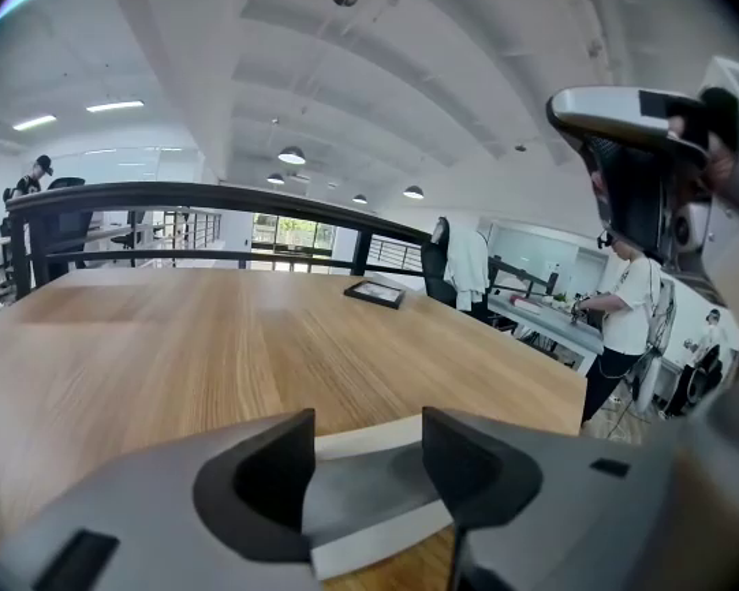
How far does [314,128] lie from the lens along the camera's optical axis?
419.2 cm

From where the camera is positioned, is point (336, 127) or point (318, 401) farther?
point (336, 127)

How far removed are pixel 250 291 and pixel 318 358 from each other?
294mm

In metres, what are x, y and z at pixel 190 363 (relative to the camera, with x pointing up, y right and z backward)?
(-0.074, -0.202, -0.181)

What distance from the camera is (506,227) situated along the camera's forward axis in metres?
5.462

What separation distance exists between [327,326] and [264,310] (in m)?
0.125

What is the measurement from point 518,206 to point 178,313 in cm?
546.1

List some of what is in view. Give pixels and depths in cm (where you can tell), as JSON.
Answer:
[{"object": "dark railing", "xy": [204, 204], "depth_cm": 55.8}, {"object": "case", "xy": [364, 494]}]

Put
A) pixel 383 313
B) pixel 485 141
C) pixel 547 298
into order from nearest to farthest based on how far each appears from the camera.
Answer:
pixel 383 313 < pixel 547 298 < pixel 485 141

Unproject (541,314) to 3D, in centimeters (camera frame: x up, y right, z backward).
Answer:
(-10.9, 110.9, -110.2)

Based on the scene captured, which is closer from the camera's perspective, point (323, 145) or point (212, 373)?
point (212, 373)

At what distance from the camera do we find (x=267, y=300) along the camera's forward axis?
0.406m

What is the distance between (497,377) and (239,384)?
36.2 centimetres

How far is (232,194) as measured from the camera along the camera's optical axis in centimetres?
59.1

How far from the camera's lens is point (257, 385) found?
0.184 m

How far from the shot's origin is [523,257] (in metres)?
5.140

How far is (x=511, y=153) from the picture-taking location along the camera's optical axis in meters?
3.670

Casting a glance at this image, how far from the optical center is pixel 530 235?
4945 mm
